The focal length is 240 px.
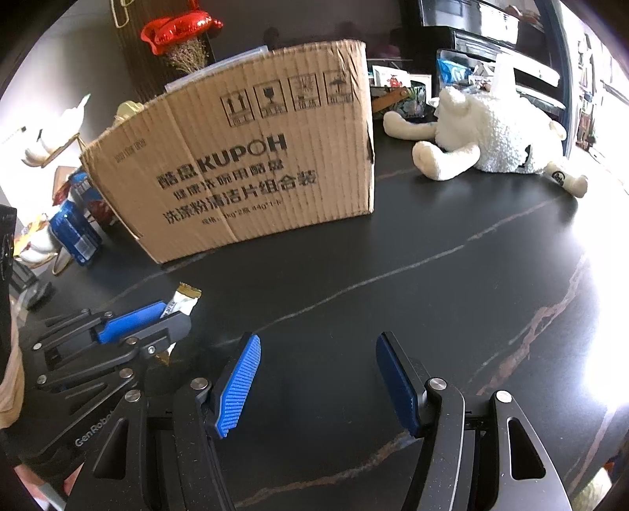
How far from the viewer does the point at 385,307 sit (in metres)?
0.159

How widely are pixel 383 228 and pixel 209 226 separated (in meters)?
0.153

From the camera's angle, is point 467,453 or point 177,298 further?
point 177,298

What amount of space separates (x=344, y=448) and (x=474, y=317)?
121 millimetres

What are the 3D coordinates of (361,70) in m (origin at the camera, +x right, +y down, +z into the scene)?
(0.027, -0.124, 0.111)

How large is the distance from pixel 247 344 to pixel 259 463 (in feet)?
0.267

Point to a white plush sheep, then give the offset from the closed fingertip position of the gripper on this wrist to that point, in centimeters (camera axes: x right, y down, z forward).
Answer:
(491,133), offset (20.1, -19.7, 6.6)

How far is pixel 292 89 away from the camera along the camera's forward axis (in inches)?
4.60

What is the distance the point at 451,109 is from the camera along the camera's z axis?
0.712 feet

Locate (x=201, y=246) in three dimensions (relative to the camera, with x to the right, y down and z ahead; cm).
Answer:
(-11.3, -2.3, 21.4)

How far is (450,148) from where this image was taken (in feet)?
0.834

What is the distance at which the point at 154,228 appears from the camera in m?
0.184

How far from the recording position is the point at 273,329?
16.3cm

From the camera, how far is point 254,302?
0.585 feet

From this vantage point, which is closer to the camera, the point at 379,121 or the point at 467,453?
the point at 467,453

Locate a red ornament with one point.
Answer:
(181, 31)

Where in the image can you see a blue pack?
(74, 235)

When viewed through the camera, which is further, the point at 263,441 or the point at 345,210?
the point at 345,210

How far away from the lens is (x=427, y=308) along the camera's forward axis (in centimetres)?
15.3

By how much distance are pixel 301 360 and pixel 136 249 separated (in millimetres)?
273
